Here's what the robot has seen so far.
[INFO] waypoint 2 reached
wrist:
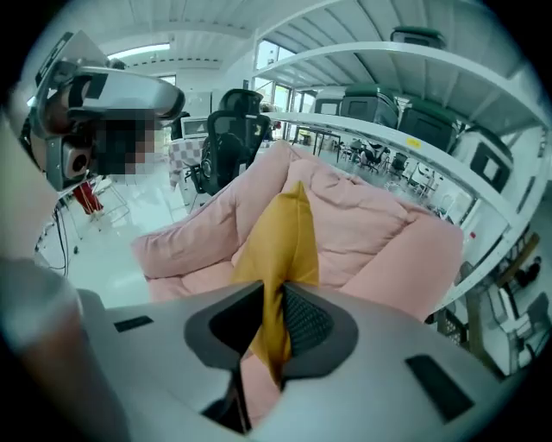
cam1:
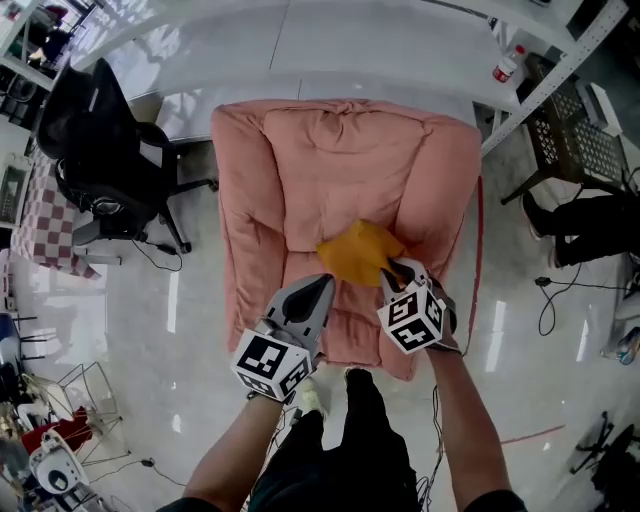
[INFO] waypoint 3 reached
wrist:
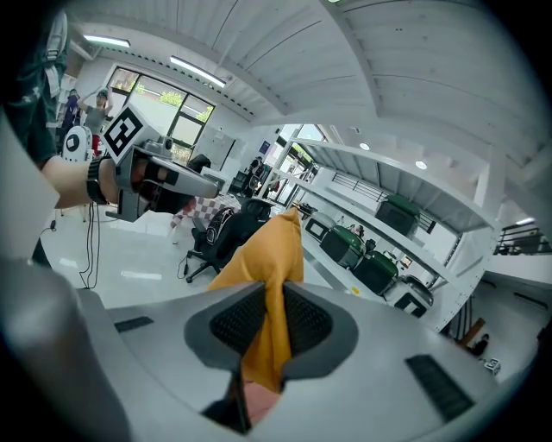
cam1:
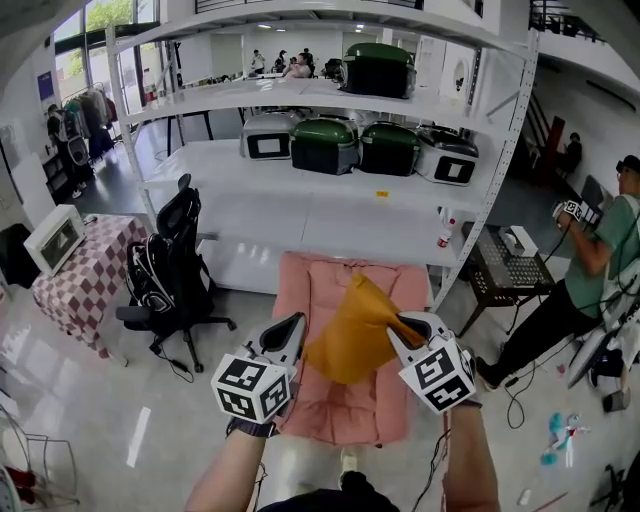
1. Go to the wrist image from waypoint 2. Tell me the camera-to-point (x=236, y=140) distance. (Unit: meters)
roughly 0.788 m
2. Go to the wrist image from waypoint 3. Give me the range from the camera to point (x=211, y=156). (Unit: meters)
roughly 3.357 m
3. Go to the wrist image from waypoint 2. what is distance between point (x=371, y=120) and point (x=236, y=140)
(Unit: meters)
roughly 0.805 m
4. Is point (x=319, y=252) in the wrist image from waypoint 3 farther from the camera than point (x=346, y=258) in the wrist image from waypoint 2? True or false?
true
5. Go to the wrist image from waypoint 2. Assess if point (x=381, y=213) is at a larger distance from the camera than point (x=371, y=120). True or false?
false
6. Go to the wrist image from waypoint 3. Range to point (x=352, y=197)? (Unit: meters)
roughly 5.555 m
